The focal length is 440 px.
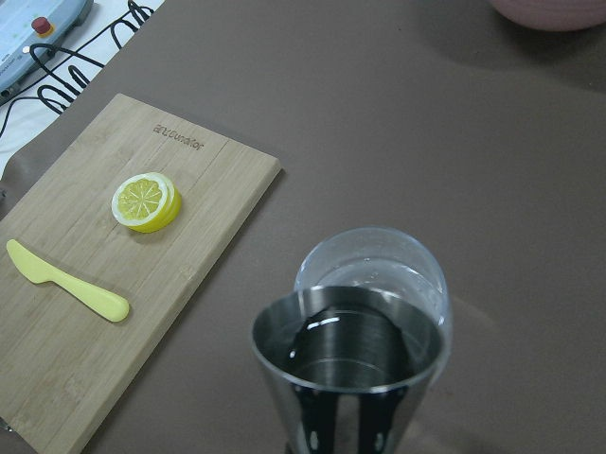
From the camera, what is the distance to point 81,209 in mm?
460

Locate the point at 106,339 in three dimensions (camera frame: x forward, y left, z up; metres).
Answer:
(0.387, 0.173, -0.097)

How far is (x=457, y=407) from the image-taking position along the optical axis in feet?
1.080

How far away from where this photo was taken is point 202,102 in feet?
1.716

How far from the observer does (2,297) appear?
427mm

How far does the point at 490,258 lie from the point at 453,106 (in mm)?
172

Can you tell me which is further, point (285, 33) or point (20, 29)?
point (20, 29)

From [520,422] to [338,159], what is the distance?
278mm

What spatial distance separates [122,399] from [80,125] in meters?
0.340

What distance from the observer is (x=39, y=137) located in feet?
1.774

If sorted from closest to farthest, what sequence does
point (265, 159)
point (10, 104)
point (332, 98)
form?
point (265, 159) → point (332, 98) → point (10, 104)

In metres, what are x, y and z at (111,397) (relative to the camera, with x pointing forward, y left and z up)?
(0.368, 0.161, -0.141)

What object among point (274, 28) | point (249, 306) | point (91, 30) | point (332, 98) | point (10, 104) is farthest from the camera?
point (91, 30)

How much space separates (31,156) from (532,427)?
581 millimetres

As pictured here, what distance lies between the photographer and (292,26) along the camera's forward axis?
557mm

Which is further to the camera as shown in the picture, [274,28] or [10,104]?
[10,104]

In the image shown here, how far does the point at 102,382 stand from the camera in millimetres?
371

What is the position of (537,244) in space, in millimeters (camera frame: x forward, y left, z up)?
(374, -199, -13)

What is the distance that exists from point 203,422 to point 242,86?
0.366 metres

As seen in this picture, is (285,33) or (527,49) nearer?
(527,49)

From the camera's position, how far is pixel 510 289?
1.184ft

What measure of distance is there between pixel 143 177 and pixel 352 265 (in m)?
0.310

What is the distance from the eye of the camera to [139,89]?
553mm
